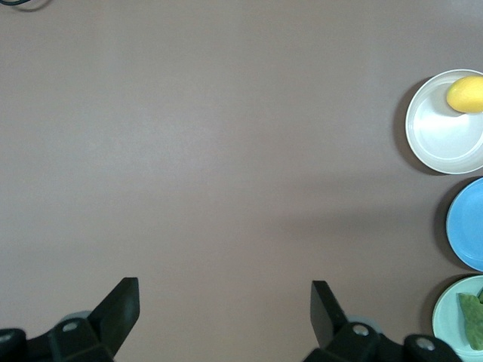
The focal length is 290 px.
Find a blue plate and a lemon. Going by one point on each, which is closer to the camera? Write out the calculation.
Blue plate: pixel (467, 225), depth ≈ 57.9 cm
Lemon: pixel (466, 93), depth ≈ 51.7 cm
Compare the depths: 51.7 < 57.9
Closer: lemon
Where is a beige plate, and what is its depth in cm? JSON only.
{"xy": [441, 136], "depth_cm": 57.1}
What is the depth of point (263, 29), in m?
0.569
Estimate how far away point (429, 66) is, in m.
0.568
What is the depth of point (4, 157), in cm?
59.9
